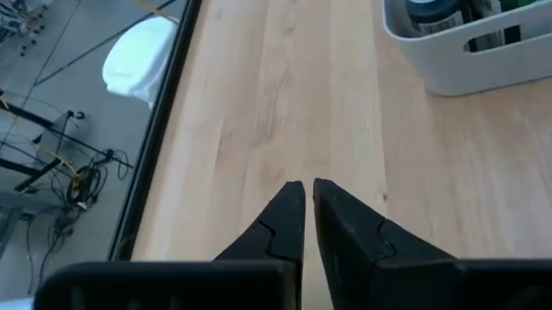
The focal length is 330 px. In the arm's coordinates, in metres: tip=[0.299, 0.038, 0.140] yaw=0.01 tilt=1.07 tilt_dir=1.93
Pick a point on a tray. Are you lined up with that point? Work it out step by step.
Tray: at (475, 65)
Going straight down, the gripper lands at: (415, 274)
Error right in the picture ~ 0.076 m
Error up in the picture ~ 0.115 m
Picture right, in the arm's axes = (cos(yaw), sin(yaw)) = (cos(0.01), sin(0.01)) = (1.000, 0.010)
Picture up, in the arm's axes = (-sin(yaw), cos(yaw)) = (-0.010, 1.000)
Move = error right * picture right + error up * picture up = 0.076 * (1.000, 0.010) + 0.115 * (-0.010, 1.000) = (0.075, 0.116) m
Target = tip + move = (0.299, 0.038) + (0.075, 0.116) = (0.374, 0.154) m
Length of the move = sqrt(0.075**2 + 0.116**2) = 0.138 m
Lined up (within 0.02 m)? 0.138 >= 0.02, so no
